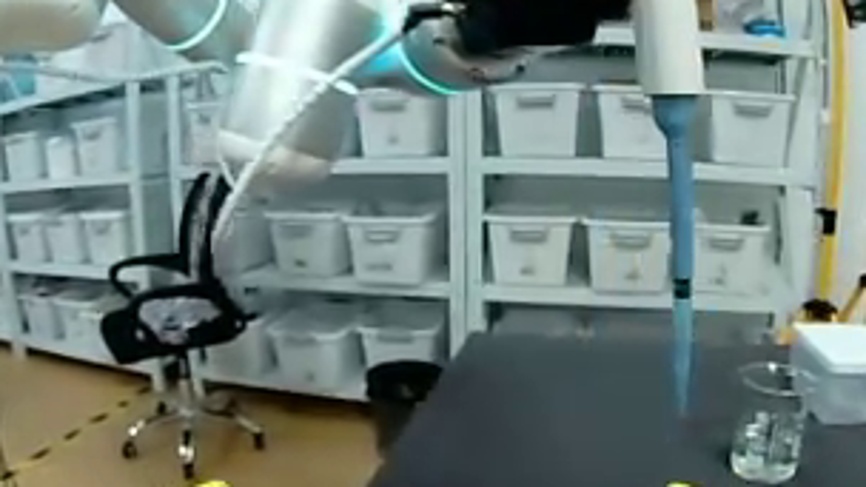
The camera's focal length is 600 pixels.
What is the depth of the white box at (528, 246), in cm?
192.5
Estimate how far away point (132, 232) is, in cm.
234.2
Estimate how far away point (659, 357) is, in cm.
70.1
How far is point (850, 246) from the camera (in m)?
2.04
